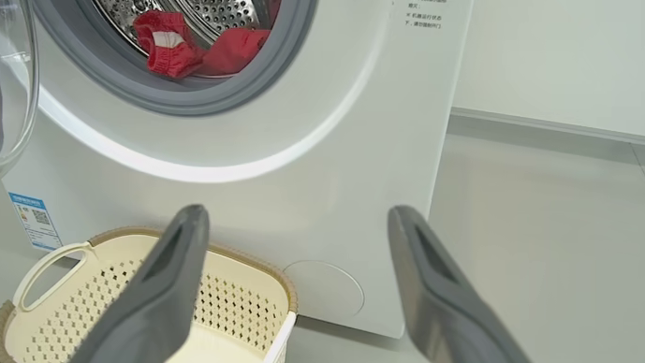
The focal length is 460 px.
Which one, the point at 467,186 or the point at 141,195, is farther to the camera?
the point at 467,186

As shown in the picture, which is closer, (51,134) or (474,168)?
(51,134)

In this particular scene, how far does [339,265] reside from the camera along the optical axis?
54.3cm

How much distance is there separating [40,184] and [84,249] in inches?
5.30

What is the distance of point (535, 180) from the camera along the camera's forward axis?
0.995 m

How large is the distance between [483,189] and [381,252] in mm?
509

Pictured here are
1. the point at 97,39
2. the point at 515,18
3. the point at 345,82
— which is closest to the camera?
the point at 345,82

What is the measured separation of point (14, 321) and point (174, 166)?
236 mm

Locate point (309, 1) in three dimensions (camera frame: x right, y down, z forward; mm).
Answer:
(-13, -154, 404)

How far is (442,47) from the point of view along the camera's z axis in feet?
1.274

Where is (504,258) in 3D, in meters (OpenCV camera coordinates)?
(0.299, 0.129, 0.784)

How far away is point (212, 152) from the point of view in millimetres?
513

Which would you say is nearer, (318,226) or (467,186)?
(318,226)

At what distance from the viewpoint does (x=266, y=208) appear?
0.517m

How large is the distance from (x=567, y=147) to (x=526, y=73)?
252 millimetres

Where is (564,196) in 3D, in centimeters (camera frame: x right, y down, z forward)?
(47.4, 3.2, 94.9)

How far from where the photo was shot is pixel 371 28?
40.6cm

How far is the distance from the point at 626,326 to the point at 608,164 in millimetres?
501

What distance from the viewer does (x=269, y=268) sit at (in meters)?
0.519

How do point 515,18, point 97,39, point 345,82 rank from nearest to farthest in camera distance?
1. point 345,82
2. point 97,39
3. point 515,18

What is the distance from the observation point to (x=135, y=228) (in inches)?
21.95

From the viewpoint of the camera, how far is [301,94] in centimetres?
45.4

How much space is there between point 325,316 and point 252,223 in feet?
0.559
